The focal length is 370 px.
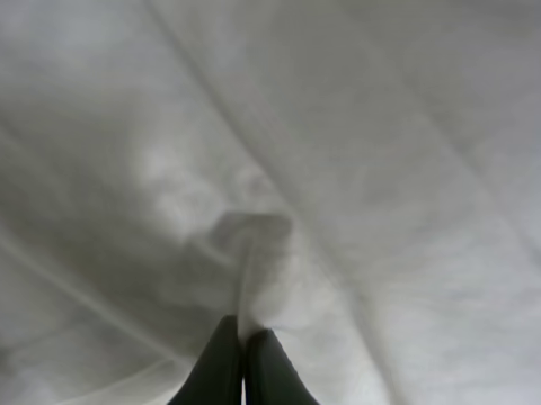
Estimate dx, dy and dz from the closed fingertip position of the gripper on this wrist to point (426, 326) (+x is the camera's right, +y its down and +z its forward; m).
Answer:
(0.050, 0.000, 0.008)

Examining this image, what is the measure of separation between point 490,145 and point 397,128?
0.081ft

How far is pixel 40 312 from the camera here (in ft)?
0.289

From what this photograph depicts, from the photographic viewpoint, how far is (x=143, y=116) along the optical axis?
81 millimetres

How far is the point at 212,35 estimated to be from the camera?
0.079m

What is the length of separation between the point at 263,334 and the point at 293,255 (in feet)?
0.065

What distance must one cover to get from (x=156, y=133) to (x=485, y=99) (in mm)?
78

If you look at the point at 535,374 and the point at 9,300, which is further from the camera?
the point at 535,374

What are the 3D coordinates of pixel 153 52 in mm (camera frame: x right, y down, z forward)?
(-26, -34, 79)

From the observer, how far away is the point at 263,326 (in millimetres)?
86

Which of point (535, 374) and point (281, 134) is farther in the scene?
point (535, 374)

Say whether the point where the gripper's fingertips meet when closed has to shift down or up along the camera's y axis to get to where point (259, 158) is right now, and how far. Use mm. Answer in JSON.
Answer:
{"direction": "up", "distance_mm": 45}

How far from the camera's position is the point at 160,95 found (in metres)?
0.080

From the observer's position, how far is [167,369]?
9.5 centimetres

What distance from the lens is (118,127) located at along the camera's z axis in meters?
0.081

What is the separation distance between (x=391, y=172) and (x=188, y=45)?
0.182 feet

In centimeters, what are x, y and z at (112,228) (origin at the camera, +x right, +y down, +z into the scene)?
(-3.8, 0.6, 8.6)

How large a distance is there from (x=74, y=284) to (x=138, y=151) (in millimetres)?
38

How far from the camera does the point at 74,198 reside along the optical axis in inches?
3.28

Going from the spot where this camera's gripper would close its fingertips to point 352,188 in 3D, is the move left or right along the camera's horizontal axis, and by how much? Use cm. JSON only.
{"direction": "right", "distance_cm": 2.7}

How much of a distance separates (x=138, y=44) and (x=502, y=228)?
0.101 meters

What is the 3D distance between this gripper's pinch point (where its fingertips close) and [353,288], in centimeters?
3.1

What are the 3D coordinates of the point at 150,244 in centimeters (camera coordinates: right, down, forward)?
(-2.9, 1.0, 8.8)

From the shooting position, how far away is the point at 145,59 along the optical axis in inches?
3.12
